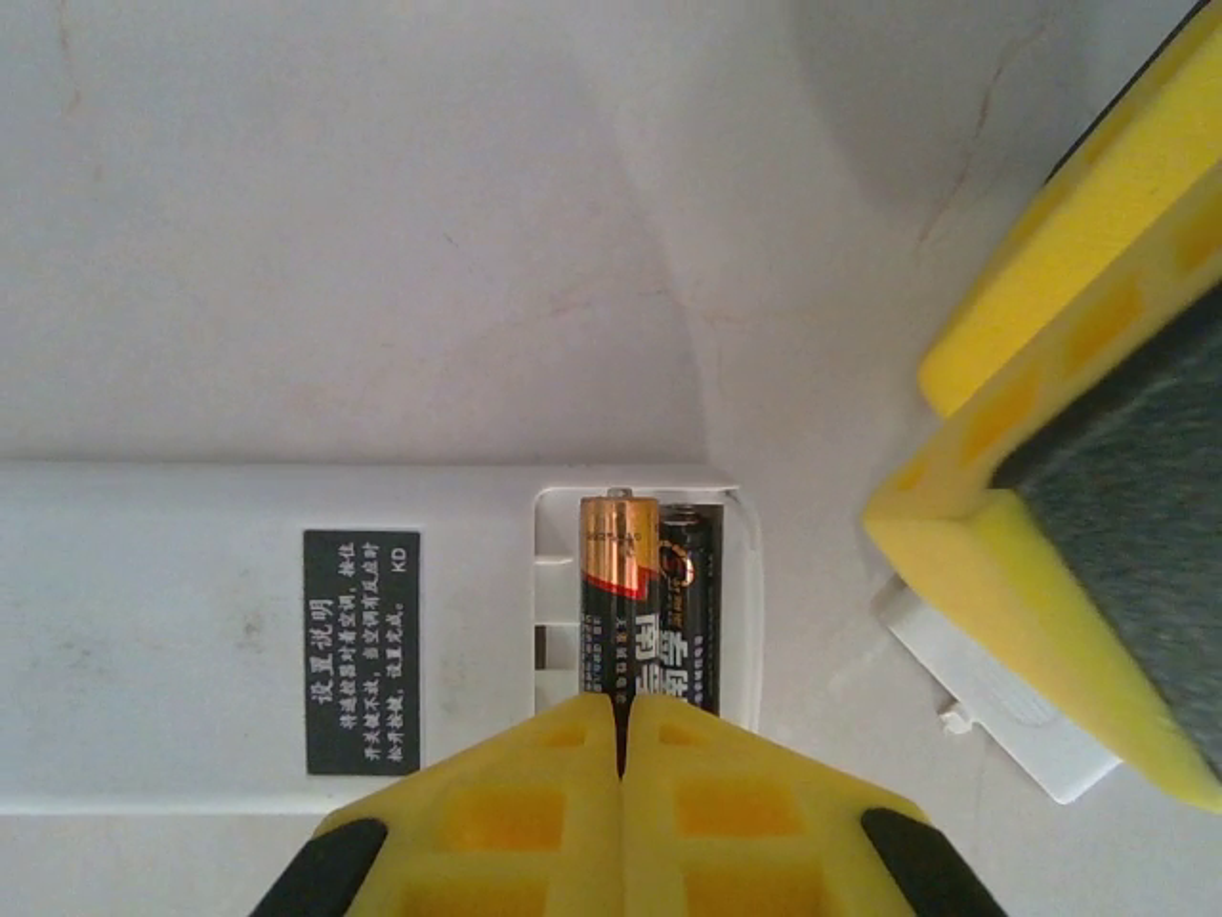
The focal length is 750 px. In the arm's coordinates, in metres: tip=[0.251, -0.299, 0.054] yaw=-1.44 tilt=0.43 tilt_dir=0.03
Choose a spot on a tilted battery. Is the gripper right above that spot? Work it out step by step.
Tilted battery: pixel (615, 574)
Going straight down, the gripper lands at: (614, 654)
Error right in the image ≈ 0.000 m
Error up in the image ≈ 0.019 m
Image right, in the arm's axes = (cos(yaw), sin(yaw)) = (cos(-1.44), sin(-1.44)) = (0.130, -0.991)
Image up, in the arm's axes = (-sin(yaw), cos(yaw)) = (0.991, 0.130)
Move = error right * image right + error up * image up = 0.000 * (0.130, -0.991) + 0.019 * (0.991, 0.130) = (0.019, 0.002) m
Goal = tip + move = (0.251, -0.299) + (0.019, 0.002) = (0.270, -0.297) m
Distance to move = sqrt(0.019^2 + 0.002^2) = 0.019 m
Lined up (within 0.02 m)? 0.019 < 0.02, so yes
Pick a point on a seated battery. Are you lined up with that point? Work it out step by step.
Seated battery: pixel (690, 612)
Going straight down, the gripper lands at: (614, 654)
Error right in the image ≈ 0.011 m
Error up in the image ≈ 0.011 m
Image right, in the arm's axes = (cos(yaw), sin(yaw)) = (cos(-1.44), sin(-1.44)) = (0.130, -0.991)
Image up, in the arm's axes = (-sin(yaw), cos(yaw)) = (0.991, 0.130)
Move = error right * image right + error up * image up = 0.011 * (0.130, -0.991) + 0.011 * (0.991, 0.130) = (0.012, -0.009) m
Goal = tip + move = (0.251, -0.299) + (0.012, -0.009) = (0.263, -0.308) m
Distance to move = sqrt(0.012^2 + (-0.009)^2) = 0.015 m
Lined up (within 0.02 m)? 0.015 < 0.02, so yes
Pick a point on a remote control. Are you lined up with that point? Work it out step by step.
Remote control: pixel (193, 652)
Going straight down, the gripper lands at: (614, 654)
Error right in the image ≈ -0.063 m
Error up in the image ≈ 0.006 m
Image right, in the arm's axes = (cos(yaw), sin(yaw)) = (cos(-1.44), sin(-1.44)) = (0.130, -0.991)
Image up, in the arm's axes = (-sin(yaw), cos(yaw)) = (0.991, 0.130)
Move = error right * image right + error up * image up = -0.063 * (0.130, -0.991) + 0.006 * (0.991, 0.130) = (-0.002, 0.063) m
Goal = tip + move = (0.251, -0.299) + (-0.002, 0.063) = (0.249, -0.236) m
Distance to move = sqrt((-0.002)^2 + 0.063^2) = 0.063 m
Lined up (within 0.02 m)? 0.063 >= 0.02, so no
